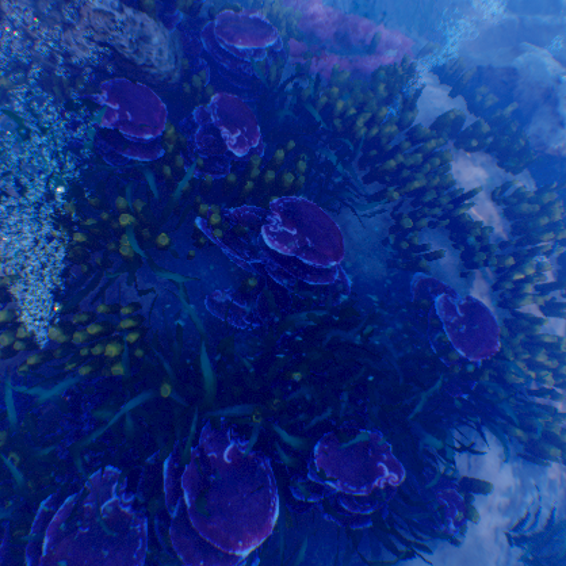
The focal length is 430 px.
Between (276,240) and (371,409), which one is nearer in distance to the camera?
(276,240)

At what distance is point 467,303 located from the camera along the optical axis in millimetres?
6079

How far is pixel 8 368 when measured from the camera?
4586 mm

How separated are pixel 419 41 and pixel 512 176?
204 inches

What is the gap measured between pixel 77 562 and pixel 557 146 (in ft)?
35.3

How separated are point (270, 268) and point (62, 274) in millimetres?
2355

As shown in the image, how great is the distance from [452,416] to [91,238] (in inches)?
198

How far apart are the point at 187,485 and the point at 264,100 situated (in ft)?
15.9

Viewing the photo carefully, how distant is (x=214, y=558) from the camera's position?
4400 mm

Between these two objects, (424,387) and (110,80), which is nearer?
(110,80)

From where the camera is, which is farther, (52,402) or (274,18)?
(274,18)

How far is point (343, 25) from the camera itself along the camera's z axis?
935 cm

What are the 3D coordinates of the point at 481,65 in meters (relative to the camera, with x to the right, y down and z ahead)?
(4.59, -5.08, 9.70)

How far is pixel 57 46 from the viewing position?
15.1 ft

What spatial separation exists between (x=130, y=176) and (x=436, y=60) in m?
8.39

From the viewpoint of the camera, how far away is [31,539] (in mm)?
4186

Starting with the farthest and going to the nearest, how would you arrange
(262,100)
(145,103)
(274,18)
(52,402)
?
(274,18), (262,100), (52,402), (145,103)

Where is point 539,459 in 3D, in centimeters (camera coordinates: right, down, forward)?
(405, 274, 728)

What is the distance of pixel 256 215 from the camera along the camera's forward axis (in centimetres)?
500

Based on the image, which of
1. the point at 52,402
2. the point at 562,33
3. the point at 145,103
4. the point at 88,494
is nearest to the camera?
the point at 88,494

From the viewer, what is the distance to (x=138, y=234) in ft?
16.2

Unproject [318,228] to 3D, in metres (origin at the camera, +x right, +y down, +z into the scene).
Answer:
(0.40, -0.65, 4.91)

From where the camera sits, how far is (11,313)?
4578 mm
